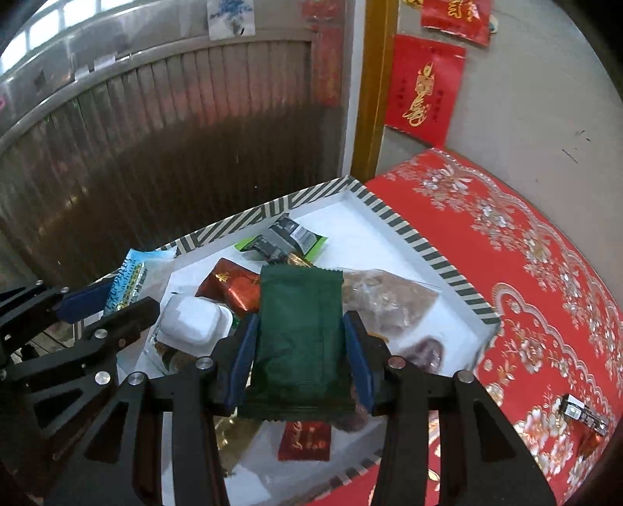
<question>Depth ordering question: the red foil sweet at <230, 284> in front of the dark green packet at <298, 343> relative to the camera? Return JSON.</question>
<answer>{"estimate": false}</answer>
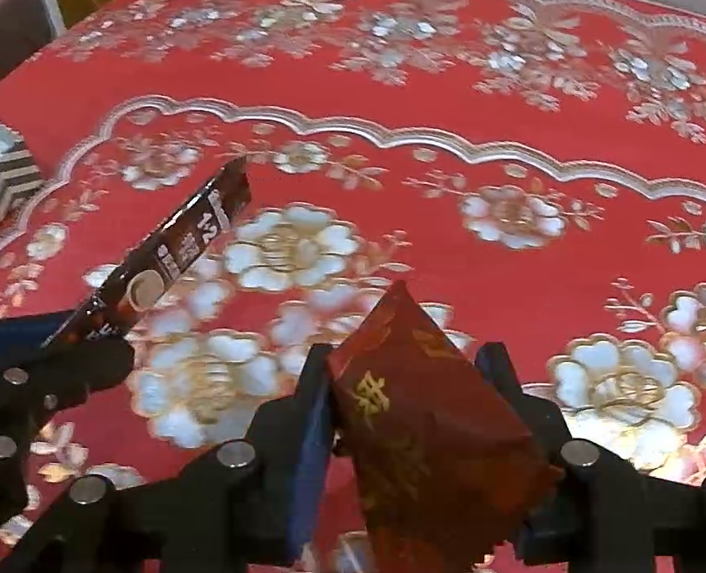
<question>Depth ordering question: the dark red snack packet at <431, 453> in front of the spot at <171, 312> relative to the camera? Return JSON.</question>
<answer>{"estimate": true}</answer>
